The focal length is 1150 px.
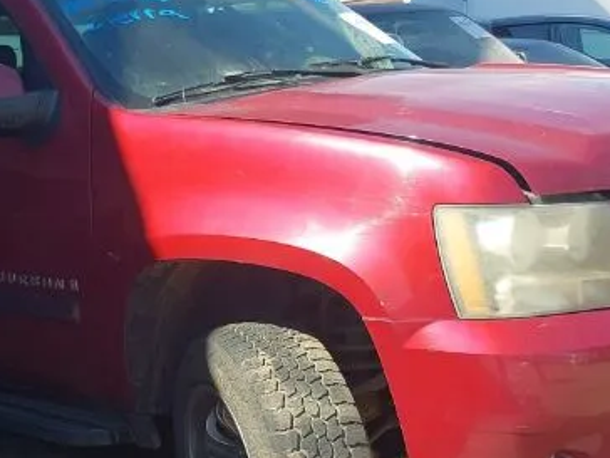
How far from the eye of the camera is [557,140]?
2831 millimetres

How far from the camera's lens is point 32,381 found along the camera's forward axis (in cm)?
375

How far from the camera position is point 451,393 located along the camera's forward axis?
2.67 m

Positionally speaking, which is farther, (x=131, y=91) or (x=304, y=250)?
(x=131, y=91)

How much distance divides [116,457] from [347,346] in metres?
1.66

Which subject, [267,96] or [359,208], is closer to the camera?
[359,208]

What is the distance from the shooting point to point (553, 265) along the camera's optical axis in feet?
8.87

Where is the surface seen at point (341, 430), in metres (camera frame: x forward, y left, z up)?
(2.93, -0.09, -0.51)

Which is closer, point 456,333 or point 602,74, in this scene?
point 456,333

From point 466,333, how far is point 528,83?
1.10 meters

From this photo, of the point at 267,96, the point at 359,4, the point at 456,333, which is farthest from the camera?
the point at 359,4

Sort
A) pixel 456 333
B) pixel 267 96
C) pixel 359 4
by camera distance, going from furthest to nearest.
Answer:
pixel 359 4
pixel 267 96
pixel 456 333

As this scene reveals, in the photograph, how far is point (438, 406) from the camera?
2.70m

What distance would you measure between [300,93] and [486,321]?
1.07 meters

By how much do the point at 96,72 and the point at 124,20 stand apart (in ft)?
1.07

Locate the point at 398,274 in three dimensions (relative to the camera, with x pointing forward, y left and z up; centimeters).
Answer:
(271, -22, -11)

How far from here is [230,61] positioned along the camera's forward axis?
3.74 meters

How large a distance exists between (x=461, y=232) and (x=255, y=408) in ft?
2.35

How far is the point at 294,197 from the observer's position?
288cm

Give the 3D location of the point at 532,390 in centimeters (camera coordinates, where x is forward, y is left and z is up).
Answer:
(263, -51, -36)

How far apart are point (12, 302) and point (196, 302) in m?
0.70

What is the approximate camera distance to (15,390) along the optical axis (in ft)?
12.6

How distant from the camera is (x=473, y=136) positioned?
2.83 meters
